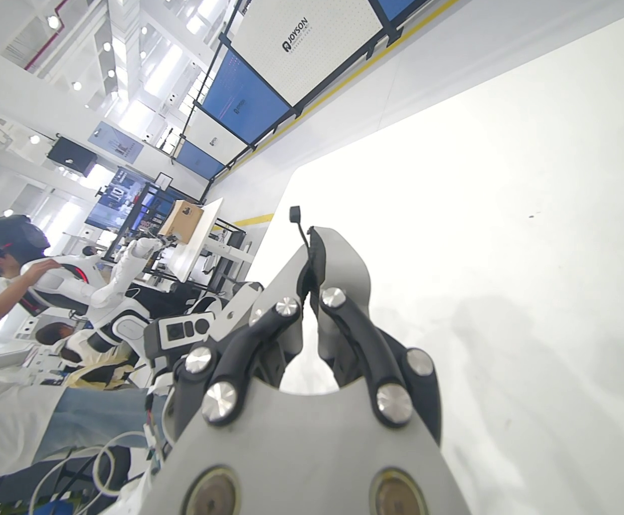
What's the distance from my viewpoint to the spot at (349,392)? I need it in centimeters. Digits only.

6.3

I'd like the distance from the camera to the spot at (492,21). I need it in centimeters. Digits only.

111.5

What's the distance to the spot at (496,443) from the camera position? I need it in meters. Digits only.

0.178

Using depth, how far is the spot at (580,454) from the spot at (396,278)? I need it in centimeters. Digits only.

18.9

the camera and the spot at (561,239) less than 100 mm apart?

No.

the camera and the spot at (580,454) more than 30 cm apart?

No.

